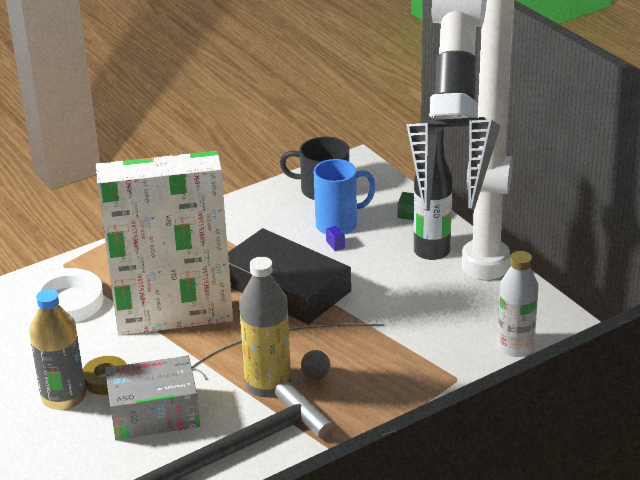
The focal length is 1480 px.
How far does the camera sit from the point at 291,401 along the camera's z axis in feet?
6.833

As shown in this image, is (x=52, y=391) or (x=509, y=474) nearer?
(x=509, y=474)

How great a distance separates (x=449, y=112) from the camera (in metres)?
1.830

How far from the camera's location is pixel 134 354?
7.262ft

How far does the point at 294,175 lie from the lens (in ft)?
8.429

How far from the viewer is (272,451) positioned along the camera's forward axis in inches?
80.01

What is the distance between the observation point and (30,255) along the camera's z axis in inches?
148.20

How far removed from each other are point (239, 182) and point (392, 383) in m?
1.940

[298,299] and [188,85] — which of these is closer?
[298,299]

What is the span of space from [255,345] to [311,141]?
1.920 feet

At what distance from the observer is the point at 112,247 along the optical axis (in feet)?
7.086

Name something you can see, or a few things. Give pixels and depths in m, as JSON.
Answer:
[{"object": "box", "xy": [294, 273], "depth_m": 2.288}]

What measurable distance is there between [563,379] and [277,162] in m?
2.294

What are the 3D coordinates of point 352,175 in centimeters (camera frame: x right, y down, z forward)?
(5.3, -10.5, 240.9)

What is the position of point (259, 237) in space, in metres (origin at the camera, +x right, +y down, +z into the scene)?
(-0.097, -0.004, 2.371)

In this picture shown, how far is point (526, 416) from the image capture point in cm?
187.4

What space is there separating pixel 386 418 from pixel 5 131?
2.480 meters

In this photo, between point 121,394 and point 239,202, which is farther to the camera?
point 239,202
